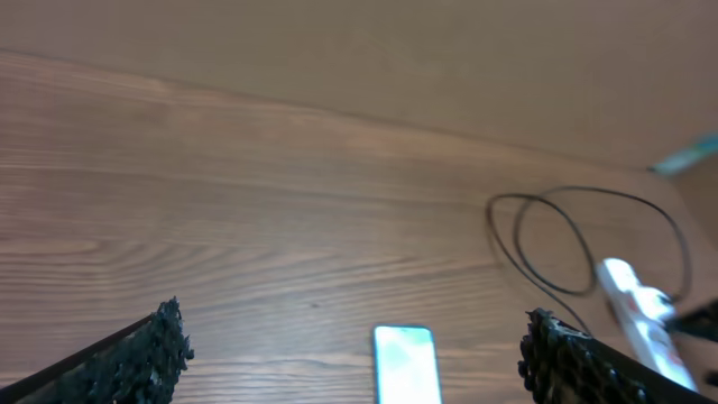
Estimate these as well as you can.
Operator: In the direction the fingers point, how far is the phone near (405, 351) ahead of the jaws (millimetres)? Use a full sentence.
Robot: The approach depth from the fingertips to the phone near (405, 351) is about 230 mm.
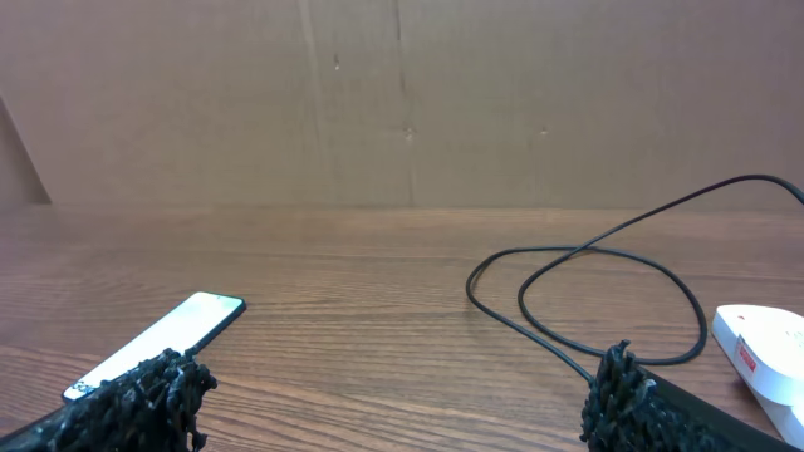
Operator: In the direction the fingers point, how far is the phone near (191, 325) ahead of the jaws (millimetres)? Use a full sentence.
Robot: The approach depth from the fingertips to the phone near (191, 325) is about 261 mm.
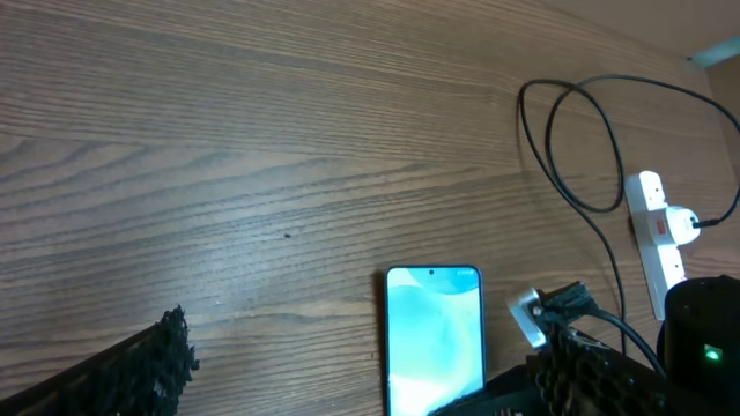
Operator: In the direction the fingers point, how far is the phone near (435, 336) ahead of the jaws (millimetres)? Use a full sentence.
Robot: The approach depth from the fingertips to the phone near (435, 336) is about 160 mm.
